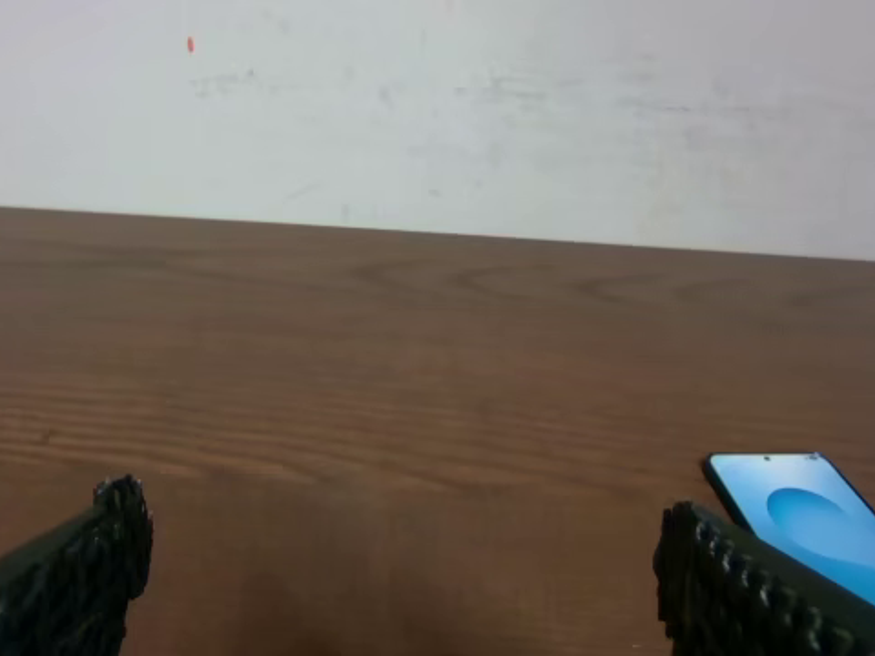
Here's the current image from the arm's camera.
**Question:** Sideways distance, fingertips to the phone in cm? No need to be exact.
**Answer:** Right 21 centimeters.

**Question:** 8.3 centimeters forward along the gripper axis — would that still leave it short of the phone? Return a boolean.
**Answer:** True

